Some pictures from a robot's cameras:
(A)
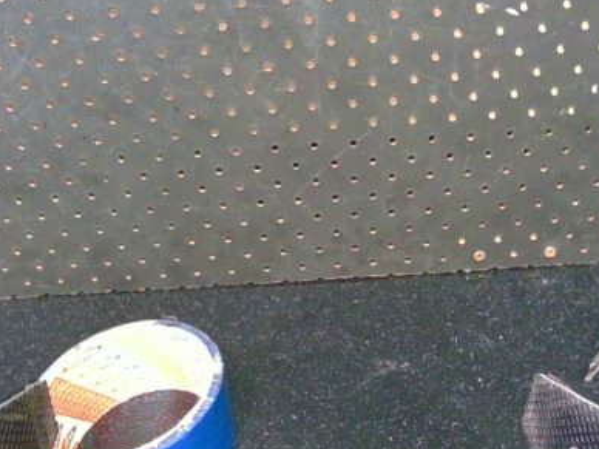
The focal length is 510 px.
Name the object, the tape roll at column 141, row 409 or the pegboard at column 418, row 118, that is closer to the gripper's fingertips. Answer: tape roll
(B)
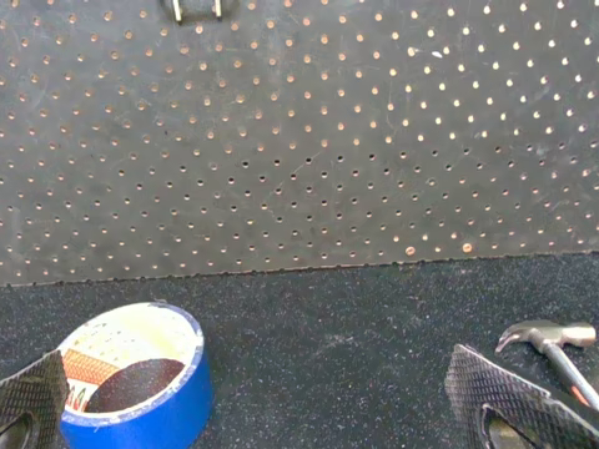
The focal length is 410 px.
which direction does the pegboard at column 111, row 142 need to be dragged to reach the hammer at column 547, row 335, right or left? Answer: right
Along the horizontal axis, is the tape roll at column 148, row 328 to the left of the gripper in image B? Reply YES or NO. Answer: YES.
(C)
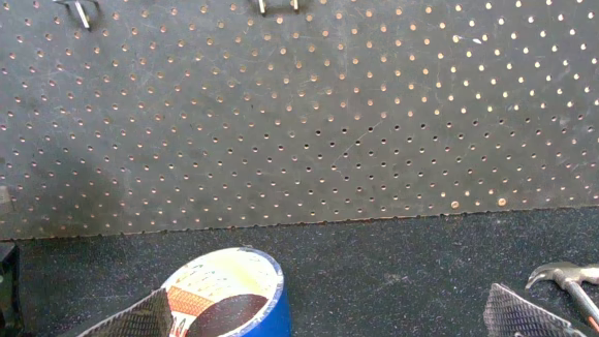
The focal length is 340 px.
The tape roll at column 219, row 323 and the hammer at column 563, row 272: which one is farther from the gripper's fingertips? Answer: hammer
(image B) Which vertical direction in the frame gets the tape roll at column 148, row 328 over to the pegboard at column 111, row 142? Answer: up
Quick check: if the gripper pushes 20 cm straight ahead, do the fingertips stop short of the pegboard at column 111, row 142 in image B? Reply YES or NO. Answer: YES.
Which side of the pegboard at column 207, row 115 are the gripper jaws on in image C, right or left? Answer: right
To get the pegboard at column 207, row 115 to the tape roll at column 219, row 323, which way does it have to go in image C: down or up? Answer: down
